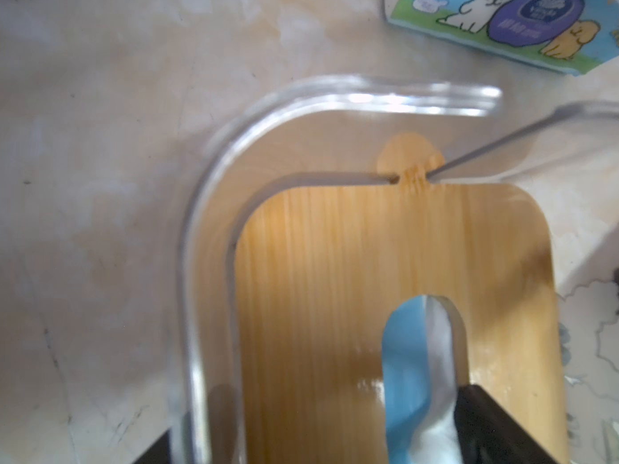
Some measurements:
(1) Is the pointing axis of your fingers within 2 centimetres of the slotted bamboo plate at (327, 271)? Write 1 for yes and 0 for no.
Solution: 0
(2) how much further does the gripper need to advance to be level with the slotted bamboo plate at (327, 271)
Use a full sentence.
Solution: Ignoring sideways offset, the slotted bamboo plate at (327, 271) is ahead of the fingertips along the gripper's pointing direction by 1.1 centimetres.
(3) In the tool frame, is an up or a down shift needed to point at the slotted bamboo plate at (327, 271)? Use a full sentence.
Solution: To aim directly at the slotted bamboo plate at (327, 271), the end effector must shift, in its own frame, up.
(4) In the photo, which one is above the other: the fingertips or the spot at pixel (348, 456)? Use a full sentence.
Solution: In the photo, the fingertips are above the spot at pixel (348, 456).
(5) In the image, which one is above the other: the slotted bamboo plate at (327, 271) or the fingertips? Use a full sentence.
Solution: In the image, the slotted bamboo plate at (327, 271) is above the fingertips.
